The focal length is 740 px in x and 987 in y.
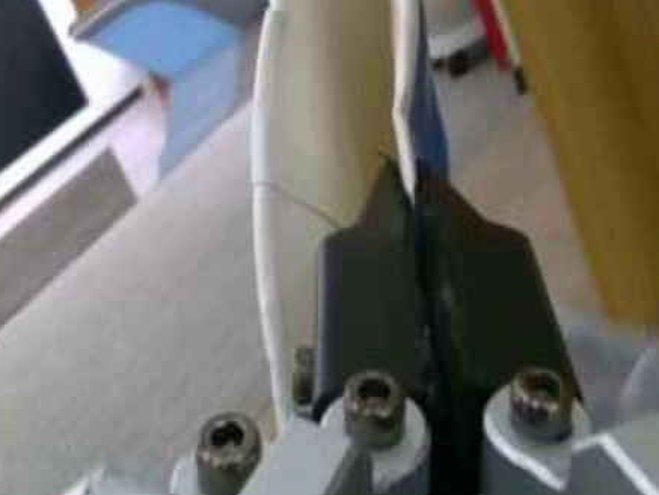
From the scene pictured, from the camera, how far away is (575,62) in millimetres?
730

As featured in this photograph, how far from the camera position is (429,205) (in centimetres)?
13.0

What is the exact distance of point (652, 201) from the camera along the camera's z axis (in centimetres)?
80.2

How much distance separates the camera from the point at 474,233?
125mm

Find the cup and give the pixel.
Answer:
(327, 52)

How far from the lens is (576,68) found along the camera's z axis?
732 millimetres

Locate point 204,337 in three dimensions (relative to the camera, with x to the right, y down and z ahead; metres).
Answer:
(-0.277, 0.147, 1.607)

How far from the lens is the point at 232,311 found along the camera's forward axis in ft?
5.280

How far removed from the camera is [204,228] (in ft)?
7.419

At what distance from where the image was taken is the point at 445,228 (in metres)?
0.125

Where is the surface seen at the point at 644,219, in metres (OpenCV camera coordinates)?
(0.344, -0.023, 0.791)
